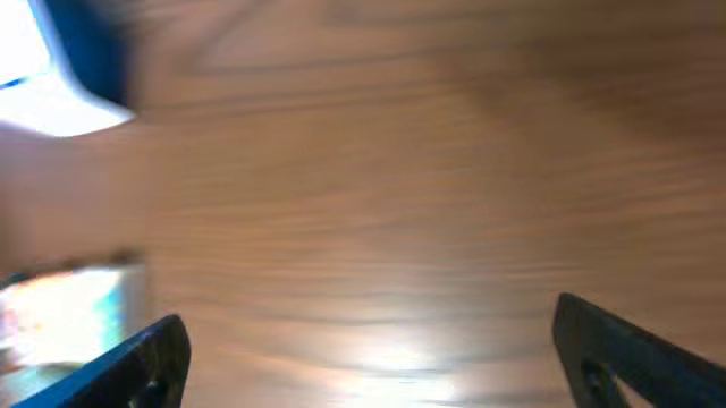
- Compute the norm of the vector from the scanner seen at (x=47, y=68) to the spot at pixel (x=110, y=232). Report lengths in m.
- 0.144 m
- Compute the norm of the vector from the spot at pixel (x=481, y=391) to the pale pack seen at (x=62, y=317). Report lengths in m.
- 0.353 m
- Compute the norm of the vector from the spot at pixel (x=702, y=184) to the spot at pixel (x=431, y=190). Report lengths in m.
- 0.130 m
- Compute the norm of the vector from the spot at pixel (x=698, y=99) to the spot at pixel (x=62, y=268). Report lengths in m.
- 0.507 m
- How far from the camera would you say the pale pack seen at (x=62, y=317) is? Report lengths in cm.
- 32.4 cm
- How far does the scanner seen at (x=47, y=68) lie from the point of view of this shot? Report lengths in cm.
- 26.7 cm
